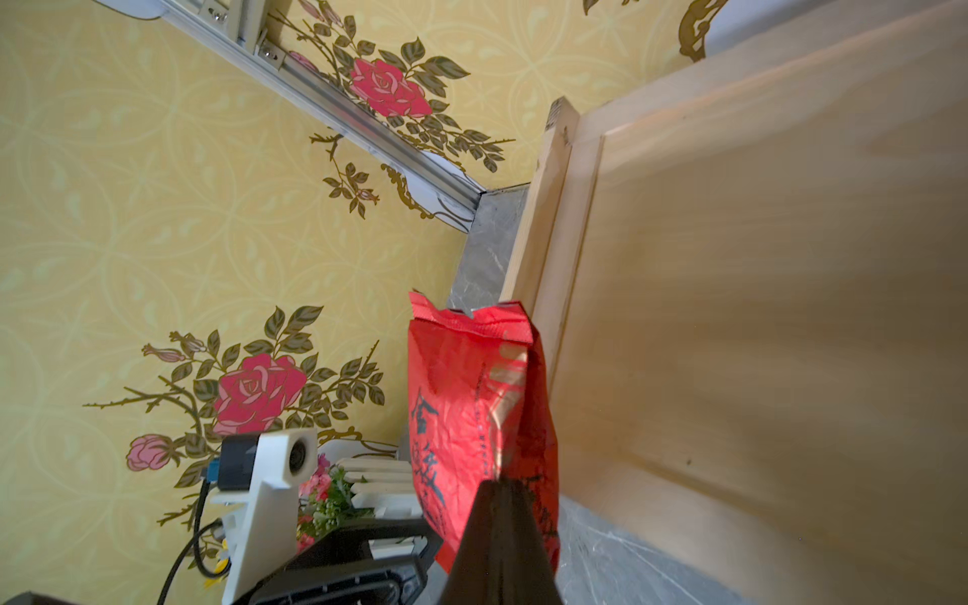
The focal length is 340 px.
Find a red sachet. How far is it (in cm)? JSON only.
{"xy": [482, 429], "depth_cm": 9.7}
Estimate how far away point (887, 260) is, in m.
0.090
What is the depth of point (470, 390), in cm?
10.1
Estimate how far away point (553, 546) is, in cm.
10.4
